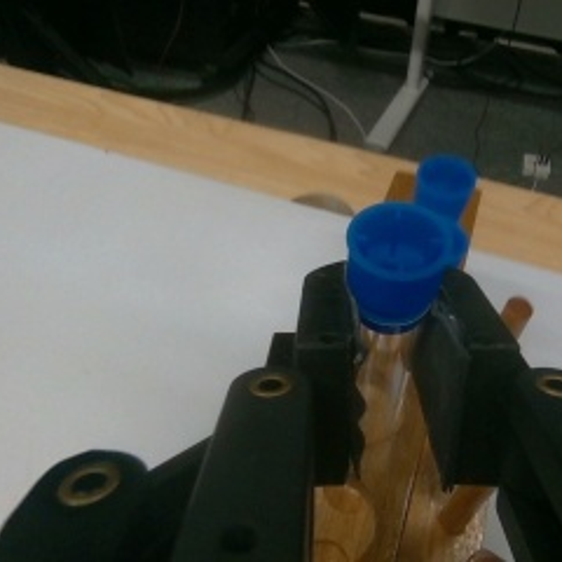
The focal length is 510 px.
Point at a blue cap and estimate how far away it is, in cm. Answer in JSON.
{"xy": [401, 237], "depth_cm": 8.6}
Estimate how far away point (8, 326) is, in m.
0.252
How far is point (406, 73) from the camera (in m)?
1.740
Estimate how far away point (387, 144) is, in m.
1.428
